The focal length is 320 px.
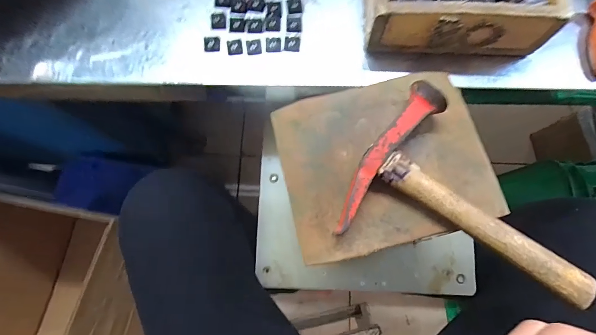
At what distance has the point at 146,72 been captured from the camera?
363 millimetres

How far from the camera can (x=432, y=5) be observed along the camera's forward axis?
30.2 centimetres

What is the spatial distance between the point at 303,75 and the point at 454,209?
0.714 feet

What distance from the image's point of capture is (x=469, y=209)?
0.868 feet

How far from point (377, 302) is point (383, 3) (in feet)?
3.31

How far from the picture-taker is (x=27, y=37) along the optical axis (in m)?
0.40

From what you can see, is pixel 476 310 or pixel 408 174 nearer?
pixel 408 174

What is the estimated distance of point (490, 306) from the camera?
0.40m

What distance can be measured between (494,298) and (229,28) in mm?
456

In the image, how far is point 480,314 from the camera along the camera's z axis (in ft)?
1.32

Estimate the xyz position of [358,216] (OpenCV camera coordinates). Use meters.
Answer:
(0.052, 0.043, 0.282)

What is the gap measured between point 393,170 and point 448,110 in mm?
93

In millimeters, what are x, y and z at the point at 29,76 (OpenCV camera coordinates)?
(-305, -104, 368)

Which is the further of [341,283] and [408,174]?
[341,283]

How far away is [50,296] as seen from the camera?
799 mm

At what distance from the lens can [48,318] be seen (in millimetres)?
804

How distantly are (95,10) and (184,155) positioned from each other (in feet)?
2.63

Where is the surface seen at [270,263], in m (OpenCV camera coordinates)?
(-0.036, 0.128, 0.432)

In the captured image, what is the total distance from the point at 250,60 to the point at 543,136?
1.21 metres

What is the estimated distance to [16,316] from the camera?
72.3 centimetres

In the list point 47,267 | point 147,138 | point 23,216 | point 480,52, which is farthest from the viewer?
point 147,138

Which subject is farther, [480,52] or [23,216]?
[23,216]

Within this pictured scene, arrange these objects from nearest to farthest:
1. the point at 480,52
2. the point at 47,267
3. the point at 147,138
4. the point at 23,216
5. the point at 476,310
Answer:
the point at 480,52 → the point at 476,310 → the point at 23,216 → the point at 47,267 → the point at 147,138
